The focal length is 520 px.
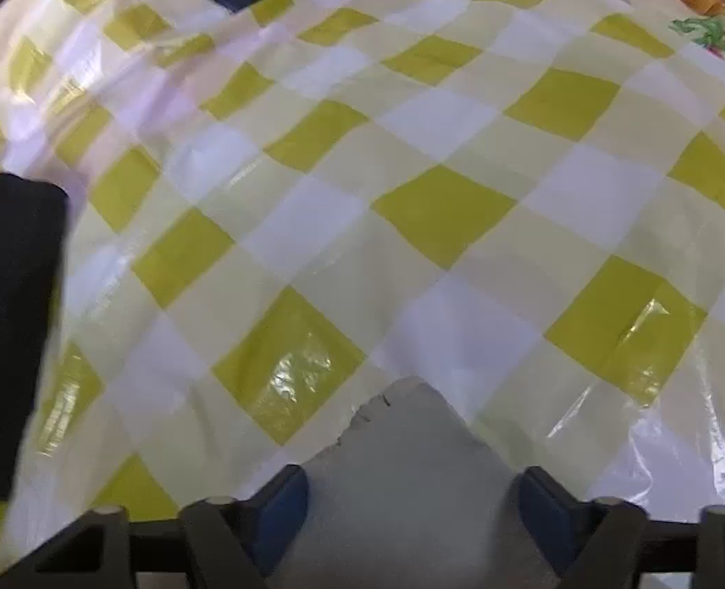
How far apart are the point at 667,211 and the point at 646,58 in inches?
5.72

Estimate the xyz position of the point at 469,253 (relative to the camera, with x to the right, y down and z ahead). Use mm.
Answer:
(51, -20, 246)

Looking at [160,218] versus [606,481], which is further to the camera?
[160,218]

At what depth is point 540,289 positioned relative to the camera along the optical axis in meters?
0.23

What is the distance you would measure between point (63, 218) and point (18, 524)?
0.714 feet

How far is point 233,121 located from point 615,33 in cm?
28.5

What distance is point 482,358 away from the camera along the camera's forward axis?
21.5cm

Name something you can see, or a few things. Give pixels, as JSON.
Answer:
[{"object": "pants", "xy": [405, 442]}]

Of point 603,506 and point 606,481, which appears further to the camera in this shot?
point 606,481

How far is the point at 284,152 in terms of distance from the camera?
32.1 centimetres

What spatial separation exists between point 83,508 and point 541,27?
0.43 meters

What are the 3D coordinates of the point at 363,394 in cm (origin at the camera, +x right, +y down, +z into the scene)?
(0.0, 4.3, 22.0)

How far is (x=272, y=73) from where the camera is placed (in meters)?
0.38

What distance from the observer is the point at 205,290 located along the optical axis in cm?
27.3

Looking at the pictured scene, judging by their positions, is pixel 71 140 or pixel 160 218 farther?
pixel 71 140

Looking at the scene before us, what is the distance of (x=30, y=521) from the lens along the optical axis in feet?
0.74

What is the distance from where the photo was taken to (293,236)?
10.89 inches

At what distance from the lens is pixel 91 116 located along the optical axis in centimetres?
38.8
